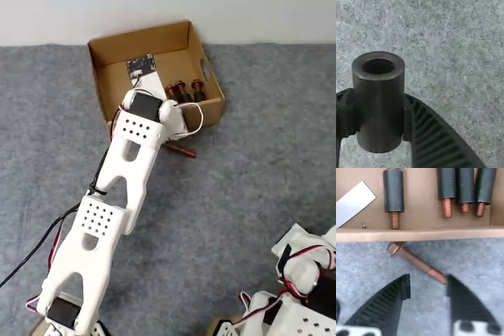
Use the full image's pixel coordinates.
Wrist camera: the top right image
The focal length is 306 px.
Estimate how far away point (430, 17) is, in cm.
23.6
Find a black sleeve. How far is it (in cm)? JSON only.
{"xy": [377, 92], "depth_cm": 11.4}
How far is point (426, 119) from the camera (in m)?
0.116
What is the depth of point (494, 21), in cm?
22.9
